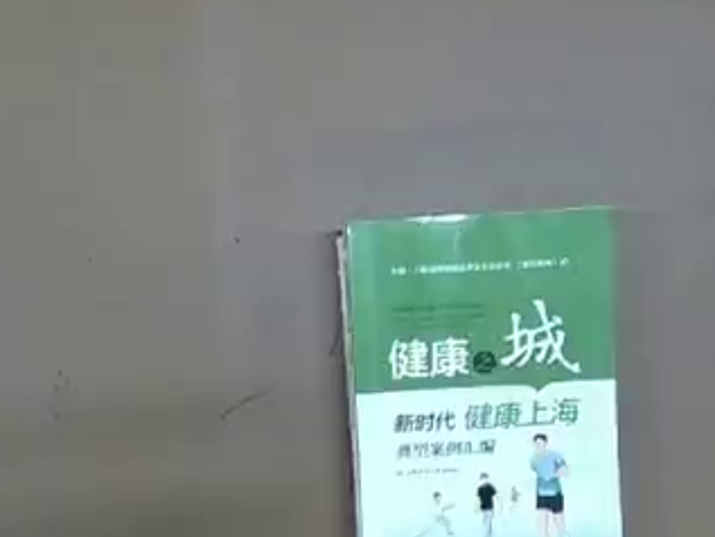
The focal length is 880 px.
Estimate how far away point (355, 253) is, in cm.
56.5
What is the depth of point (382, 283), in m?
0.566
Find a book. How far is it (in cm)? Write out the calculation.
Pixel: (479, 319)
Opposite edges: (351, 400), (615, 390)
Size in pixels = sqrt((615 - 351)**2 + (400 - 390)**2) = 264 px
True size ~ 17.3 cm
Depth = focal length * true size / size in pixels = 880 * 17.3 / 264 = 57.7 cm
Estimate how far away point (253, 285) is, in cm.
61.2
